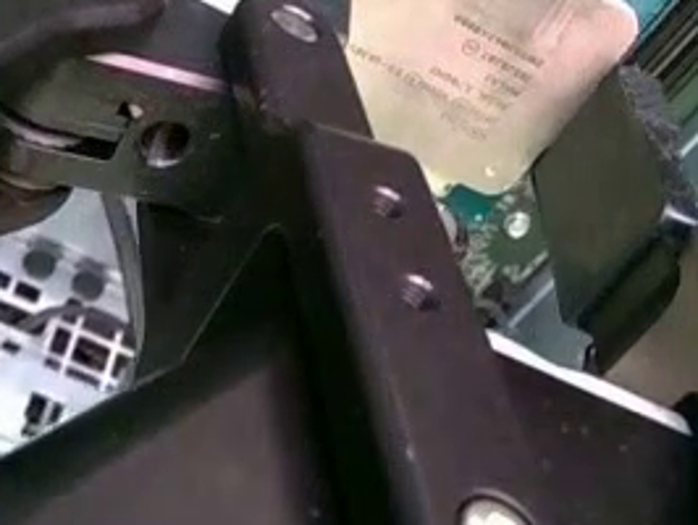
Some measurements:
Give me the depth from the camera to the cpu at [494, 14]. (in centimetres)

14.2

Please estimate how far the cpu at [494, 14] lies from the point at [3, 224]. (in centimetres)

7.3

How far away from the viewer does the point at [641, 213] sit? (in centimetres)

12.9

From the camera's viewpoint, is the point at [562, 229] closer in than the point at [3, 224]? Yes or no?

no

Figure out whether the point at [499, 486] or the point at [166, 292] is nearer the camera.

point at [499, 486]

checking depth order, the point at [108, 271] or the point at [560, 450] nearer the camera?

point at [560, 450]

